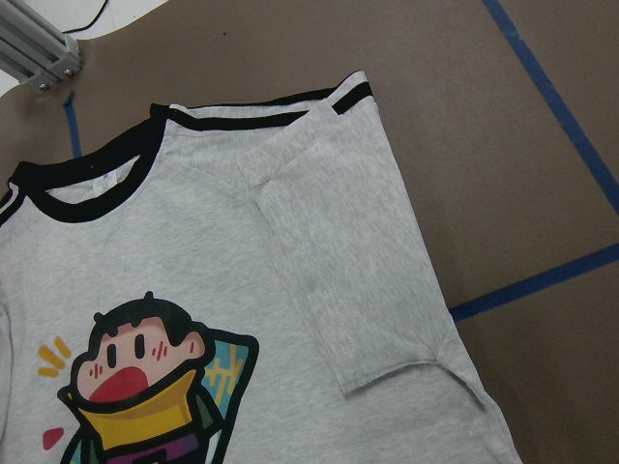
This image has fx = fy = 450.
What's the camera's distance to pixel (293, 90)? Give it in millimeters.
393 millimetres
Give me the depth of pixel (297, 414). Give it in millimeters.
317 millimetres
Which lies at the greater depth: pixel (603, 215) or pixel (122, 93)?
pixel (122, 93)
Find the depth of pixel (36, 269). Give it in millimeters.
426 millimetres
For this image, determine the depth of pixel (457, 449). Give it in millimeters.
280 millimetres
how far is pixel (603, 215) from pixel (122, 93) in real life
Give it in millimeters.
435 millimetres
